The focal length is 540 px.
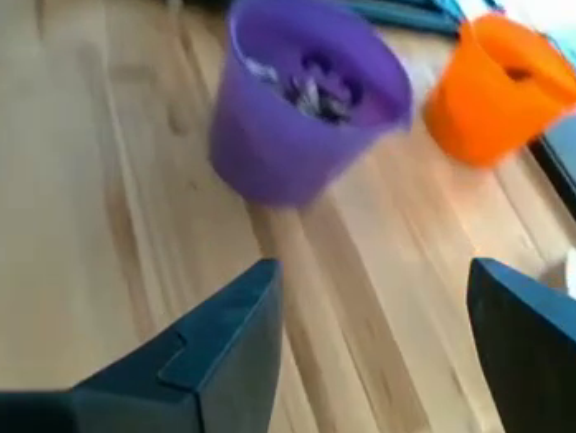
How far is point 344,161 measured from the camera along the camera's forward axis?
385 millimetres

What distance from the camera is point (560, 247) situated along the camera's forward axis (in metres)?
0.568

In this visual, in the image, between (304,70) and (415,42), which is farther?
(415,42)

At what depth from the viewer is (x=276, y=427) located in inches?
13.58

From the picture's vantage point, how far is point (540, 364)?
75 millimetres

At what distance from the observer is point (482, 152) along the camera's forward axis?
56.4cm

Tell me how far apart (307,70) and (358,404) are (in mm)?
274

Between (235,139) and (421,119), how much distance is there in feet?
0.921

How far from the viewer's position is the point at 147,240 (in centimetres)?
38.2

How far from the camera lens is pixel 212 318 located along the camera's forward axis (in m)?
0.079

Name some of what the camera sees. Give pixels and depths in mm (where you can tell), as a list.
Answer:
- purple cup (299, 99)
- orange cup (505, 88): 497 mm

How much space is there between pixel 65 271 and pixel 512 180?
476 mm

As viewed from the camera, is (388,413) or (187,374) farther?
(388,413)

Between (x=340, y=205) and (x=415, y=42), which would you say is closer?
(x=340, y=205)

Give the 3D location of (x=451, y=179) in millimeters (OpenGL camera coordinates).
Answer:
(174, 39, -556)

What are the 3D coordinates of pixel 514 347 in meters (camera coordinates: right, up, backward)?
(0.036, -0.021, -0.084)

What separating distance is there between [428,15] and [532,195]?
0.290m

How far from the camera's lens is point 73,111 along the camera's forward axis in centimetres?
41.8
